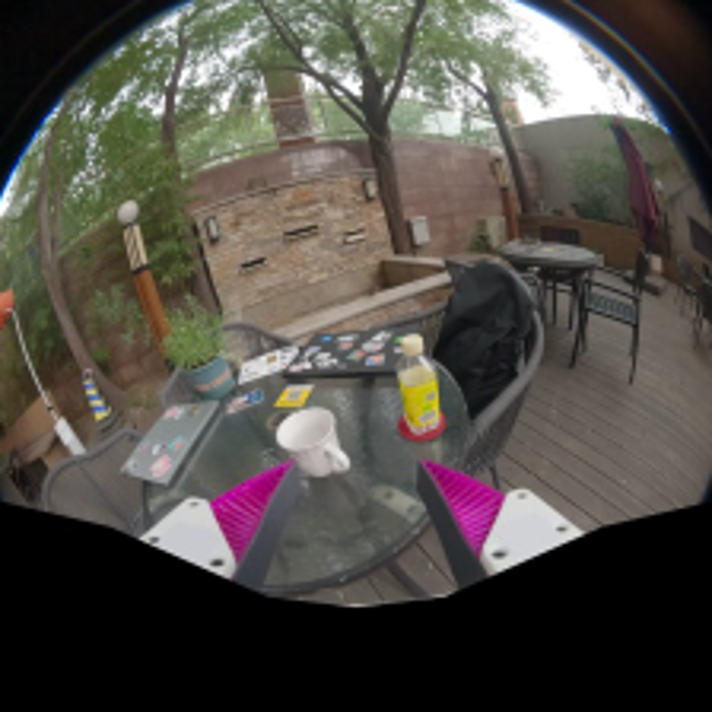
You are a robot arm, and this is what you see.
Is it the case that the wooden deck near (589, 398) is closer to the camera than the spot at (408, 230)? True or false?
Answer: true
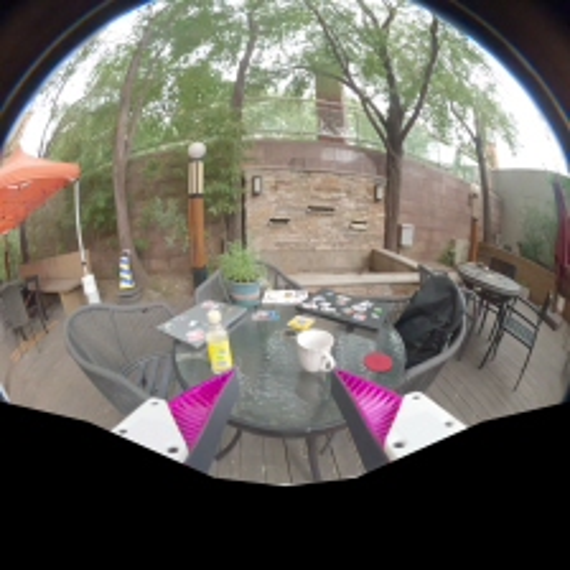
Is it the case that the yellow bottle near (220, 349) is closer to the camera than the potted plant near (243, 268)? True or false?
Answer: true
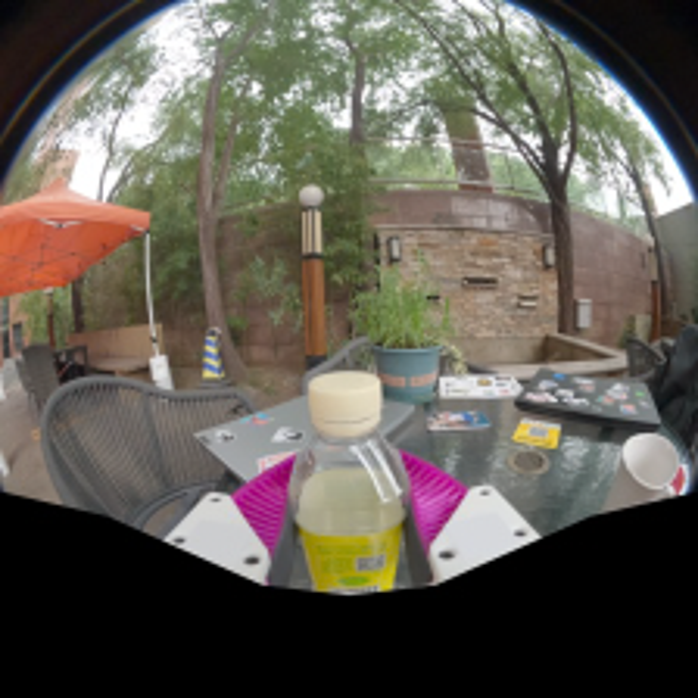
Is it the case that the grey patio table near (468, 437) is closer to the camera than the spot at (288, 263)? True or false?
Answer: true
